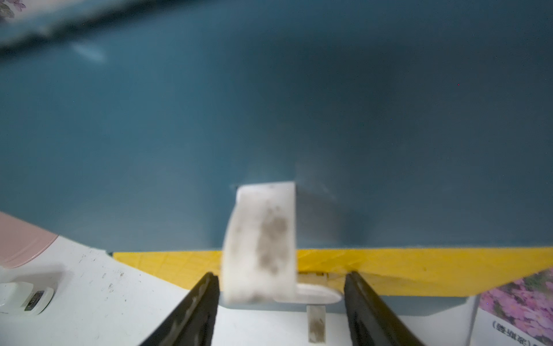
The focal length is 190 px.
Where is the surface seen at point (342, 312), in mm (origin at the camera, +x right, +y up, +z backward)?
(58, -118, -174)

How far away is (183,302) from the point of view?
75 mm

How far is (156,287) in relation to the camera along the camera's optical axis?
22.9cm

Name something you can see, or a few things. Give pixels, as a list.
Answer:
- white handle (317,295)
- yellow strip (419,270)

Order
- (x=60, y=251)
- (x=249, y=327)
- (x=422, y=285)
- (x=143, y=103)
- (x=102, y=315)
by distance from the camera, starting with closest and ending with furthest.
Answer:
1. (x=143, y=103)
2. (x=422, y=285)
3. (x=249, y=327)
4. (x=102, y=315)
5. (x=60, y=251)

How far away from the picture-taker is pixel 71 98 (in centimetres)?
3.6

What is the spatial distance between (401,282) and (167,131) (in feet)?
0.380

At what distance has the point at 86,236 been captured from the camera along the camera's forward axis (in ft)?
0.250

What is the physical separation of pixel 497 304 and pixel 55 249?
21.30 inches

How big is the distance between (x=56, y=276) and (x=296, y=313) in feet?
1.093

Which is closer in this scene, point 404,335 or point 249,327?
point 404,335

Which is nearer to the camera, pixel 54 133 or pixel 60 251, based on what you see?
pixel 54 133

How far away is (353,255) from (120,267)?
1.014ft

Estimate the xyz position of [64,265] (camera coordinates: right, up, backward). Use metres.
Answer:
(-0.303, -0.124, -0.275)

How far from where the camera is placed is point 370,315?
7.1 cm

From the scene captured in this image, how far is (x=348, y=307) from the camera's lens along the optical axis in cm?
9.5

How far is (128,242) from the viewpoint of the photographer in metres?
0.078

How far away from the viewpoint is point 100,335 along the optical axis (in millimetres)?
209
